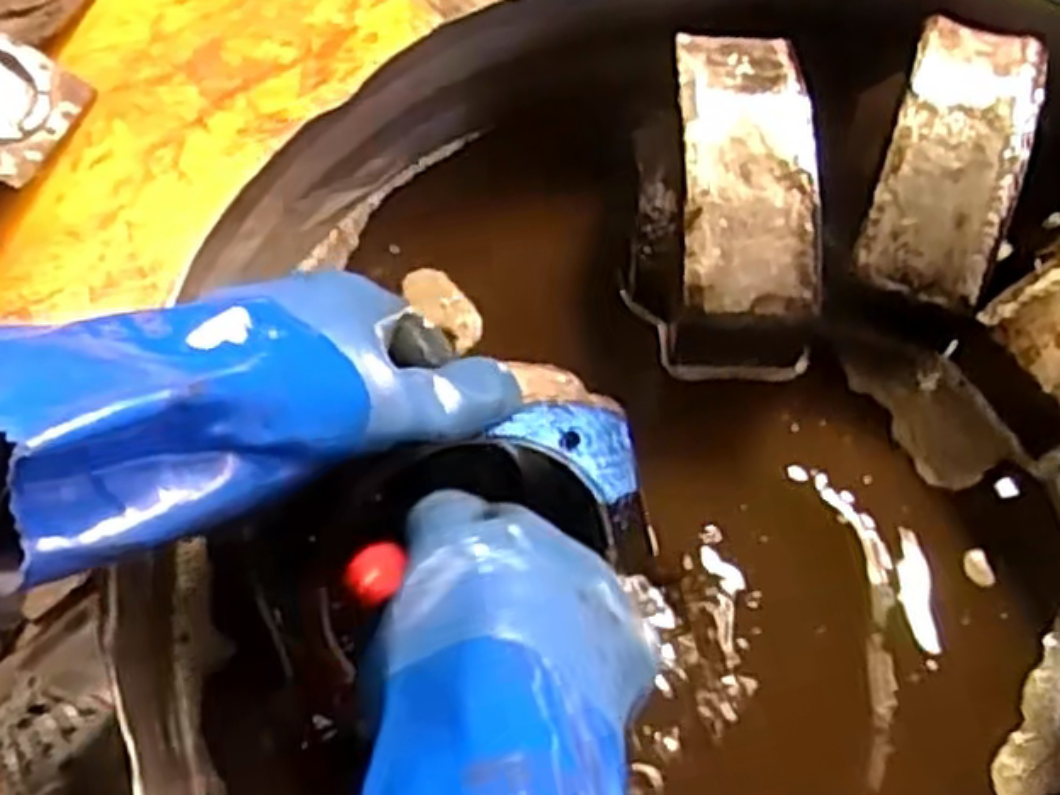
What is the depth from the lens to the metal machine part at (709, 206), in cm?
53.9
